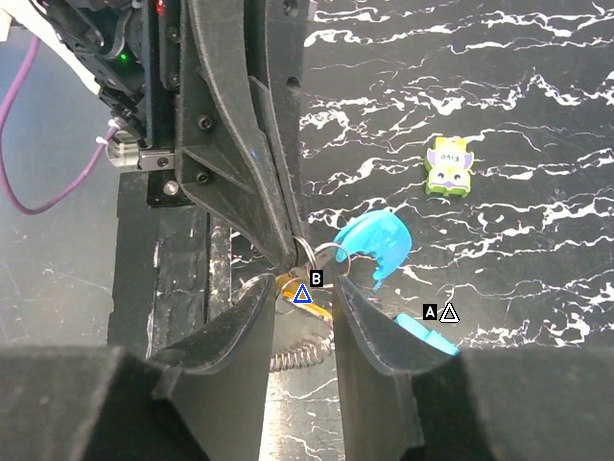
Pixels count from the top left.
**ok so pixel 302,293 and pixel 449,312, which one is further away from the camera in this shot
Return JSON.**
{"answer": "pixel 449,312"}

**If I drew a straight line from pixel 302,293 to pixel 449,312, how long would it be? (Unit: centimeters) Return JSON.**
{"answer_cm": 31.0}

